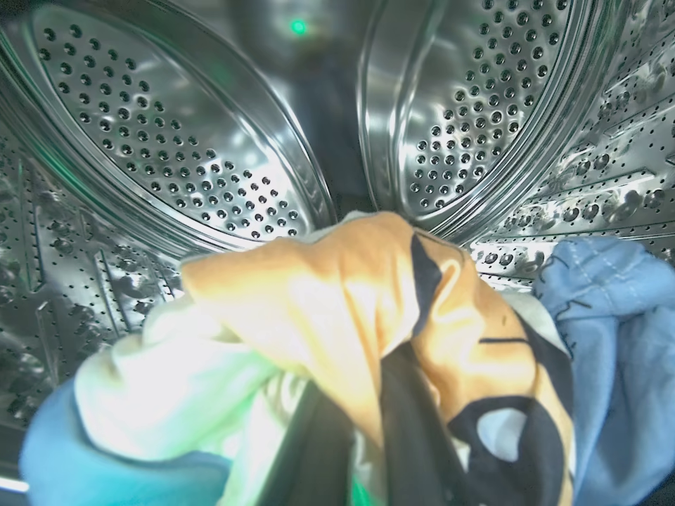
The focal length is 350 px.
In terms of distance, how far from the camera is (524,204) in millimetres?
330

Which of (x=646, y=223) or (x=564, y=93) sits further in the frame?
(x=564, y=93)

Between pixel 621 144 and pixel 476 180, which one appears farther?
pixel 476 180

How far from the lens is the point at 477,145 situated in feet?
1.113

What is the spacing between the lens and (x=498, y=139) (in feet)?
1.090

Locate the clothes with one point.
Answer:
(363,316)

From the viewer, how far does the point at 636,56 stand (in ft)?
0.753

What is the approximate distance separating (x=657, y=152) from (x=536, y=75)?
0.132 m

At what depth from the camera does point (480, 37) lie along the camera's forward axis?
286 mm

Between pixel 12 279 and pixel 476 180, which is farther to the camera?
pixel 476 180

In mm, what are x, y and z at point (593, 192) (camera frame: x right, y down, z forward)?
(207, -49, 257)

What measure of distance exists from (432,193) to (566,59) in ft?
0.563

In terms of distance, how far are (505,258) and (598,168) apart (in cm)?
10.9

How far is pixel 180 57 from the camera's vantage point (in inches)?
11.87

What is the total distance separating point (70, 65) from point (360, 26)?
0.790ft

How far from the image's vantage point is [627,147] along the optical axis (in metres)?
0.234

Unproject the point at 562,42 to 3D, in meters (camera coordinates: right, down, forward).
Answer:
(0.198, -0.186, 0.275)

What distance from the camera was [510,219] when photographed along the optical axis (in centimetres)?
33.9
